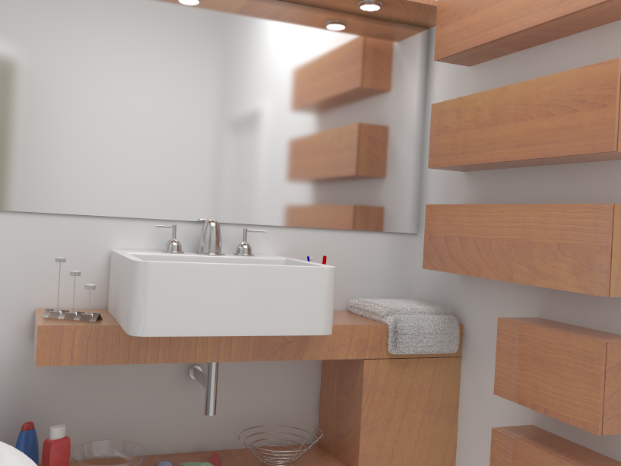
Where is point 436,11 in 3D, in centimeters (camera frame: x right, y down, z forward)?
(50, -88, 267)

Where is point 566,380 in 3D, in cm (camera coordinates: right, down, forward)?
(71, 41, 190)

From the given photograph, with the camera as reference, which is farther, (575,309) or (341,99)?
(341,99)

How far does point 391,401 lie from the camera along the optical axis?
2.49 m

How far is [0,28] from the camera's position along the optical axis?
2228 mm

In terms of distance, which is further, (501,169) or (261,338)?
(501,169)

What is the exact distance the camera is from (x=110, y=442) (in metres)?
2.36

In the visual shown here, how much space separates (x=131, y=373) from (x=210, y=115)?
100 cm

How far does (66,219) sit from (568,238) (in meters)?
1.64

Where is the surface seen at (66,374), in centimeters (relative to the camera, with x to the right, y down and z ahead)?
(-86, 50, 237)

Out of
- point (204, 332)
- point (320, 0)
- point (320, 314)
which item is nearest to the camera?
point (204, 332)

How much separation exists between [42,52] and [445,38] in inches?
57.0

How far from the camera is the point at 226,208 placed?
101 inches

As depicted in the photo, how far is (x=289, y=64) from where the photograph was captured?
265cm

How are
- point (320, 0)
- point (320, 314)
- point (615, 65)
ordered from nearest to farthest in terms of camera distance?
point (615, 65), point (320, 314), point (320, 0)

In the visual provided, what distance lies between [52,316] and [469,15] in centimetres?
175

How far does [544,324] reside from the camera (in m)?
2.08

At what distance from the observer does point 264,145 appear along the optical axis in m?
2.62

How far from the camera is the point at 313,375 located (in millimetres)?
2754

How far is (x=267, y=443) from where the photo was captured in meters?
2.68

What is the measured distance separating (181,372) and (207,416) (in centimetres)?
21

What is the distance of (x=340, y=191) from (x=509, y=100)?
32.5 inches

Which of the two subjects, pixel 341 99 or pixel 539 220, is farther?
pixel 341 99
